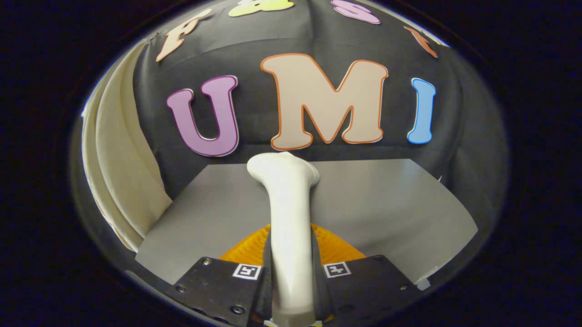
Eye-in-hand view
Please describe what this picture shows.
A fisheye view shows a gripper around a long white object over a grey surface, with colourful letters on a dark backdrop behind it.

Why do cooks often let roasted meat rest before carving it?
Resting helps the meat keep its juices when it is cut.

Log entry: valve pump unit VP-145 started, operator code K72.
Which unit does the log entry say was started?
The log entry says unit VP-145 was started.

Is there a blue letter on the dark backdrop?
Yes, there is.

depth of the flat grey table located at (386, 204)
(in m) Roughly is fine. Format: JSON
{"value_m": 0.21}

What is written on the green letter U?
The large U is purple, not green, and nothing is written on it.

